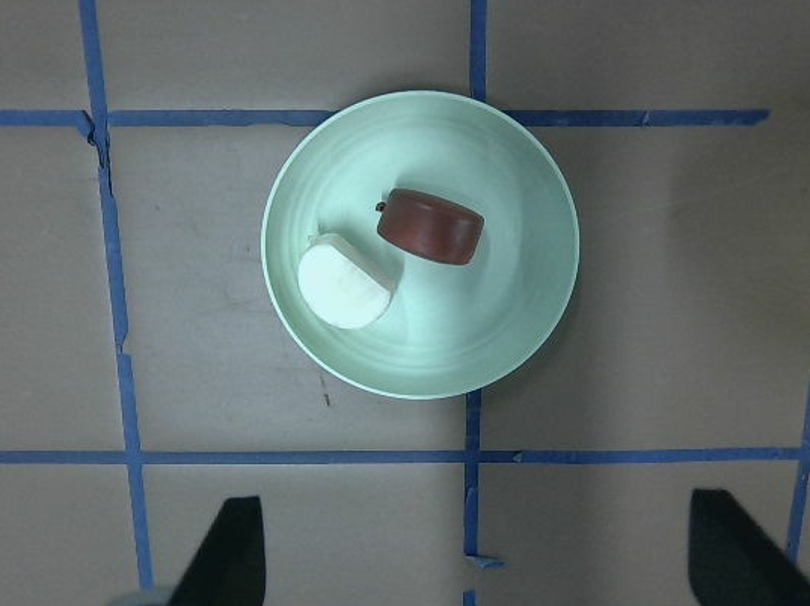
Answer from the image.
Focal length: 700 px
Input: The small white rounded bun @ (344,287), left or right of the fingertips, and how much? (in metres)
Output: 0.058 m left.
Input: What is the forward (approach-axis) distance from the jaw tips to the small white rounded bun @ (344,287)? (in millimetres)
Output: Roughly 275 mm.
